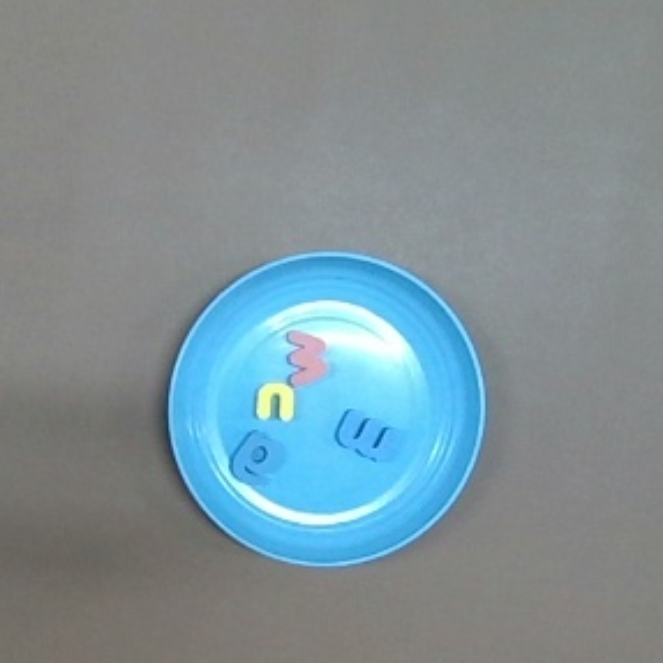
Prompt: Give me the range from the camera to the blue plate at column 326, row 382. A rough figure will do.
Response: 23 inches

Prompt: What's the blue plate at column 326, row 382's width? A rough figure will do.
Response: 8 inches

